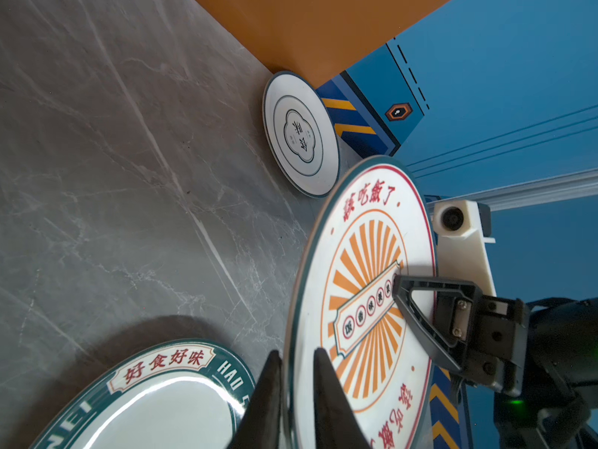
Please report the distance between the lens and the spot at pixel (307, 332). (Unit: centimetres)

I'd say 10.2 centimetres.

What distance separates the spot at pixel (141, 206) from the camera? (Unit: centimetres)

21.2 centimetres from the camera.

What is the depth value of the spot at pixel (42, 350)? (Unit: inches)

About 6.2 inches from the camera.

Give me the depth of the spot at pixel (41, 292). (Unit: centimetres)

Roughly 16.1 centimetres.

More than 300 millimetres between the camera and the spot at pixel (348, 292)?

No

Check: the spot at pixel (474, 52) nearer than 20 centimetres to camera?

No

